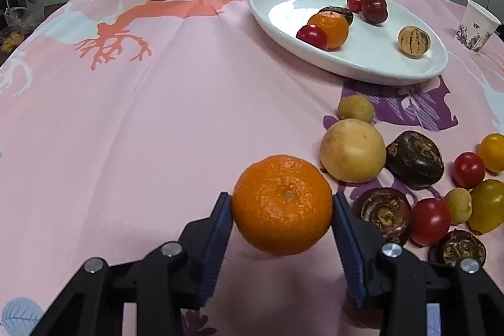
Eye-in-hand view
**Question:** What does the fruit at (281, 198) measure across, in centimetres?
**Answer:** 4.2 centimetres

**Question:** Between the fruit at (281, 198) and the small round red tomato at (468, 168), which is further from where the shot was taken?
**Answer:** the small round red tomato

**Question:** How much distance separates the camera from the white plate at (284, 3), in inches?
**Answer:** 13.3 inches

